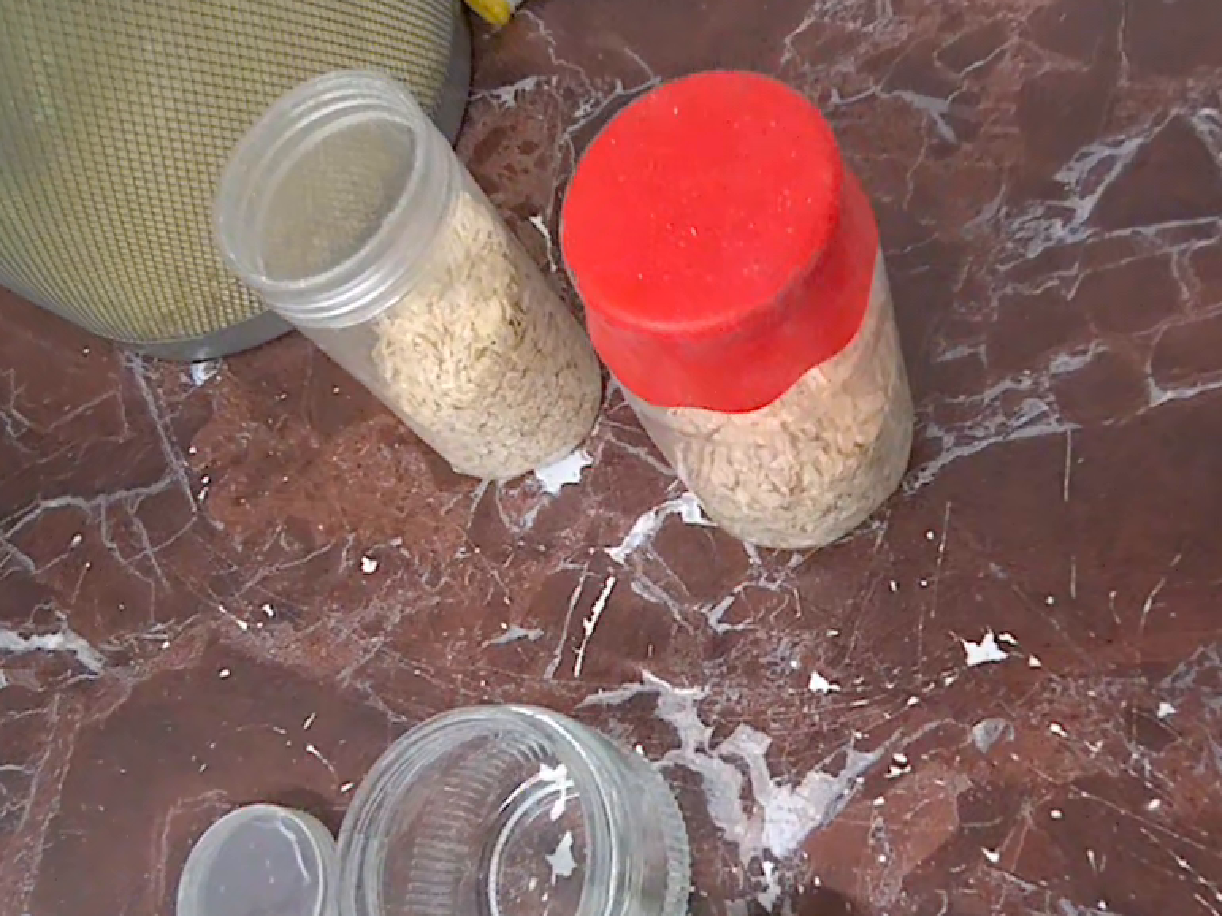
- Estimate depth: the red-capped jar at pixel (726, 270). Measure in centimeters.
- About 22.9 cm from the camera.
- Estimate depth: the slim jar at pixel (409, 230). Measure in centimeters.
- About 28.1 cm from the camera.
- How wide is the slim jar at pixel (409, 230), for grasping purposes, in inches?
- Probably around 2.4 in.
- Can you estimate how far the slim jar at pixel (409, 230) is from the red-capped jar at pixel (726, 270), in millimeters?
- About 101 mm, straight-line.
